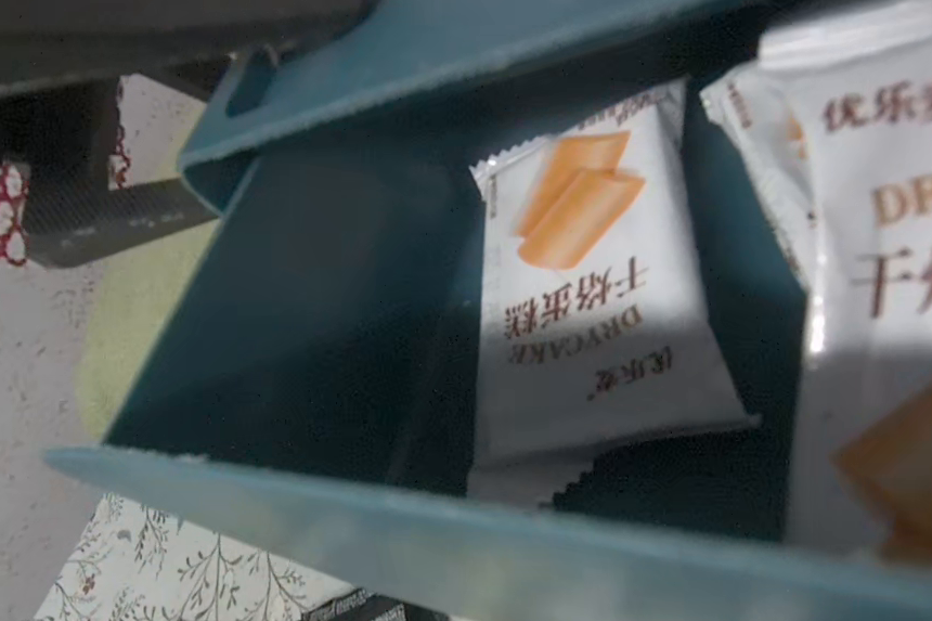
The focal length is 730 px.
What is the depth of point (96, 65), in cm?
10.5
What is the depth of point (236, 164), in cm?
13.4
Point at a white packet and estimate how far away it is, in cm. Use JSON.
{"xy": [603, 370], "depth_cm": 12.9}
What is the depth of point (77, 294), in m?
0.627
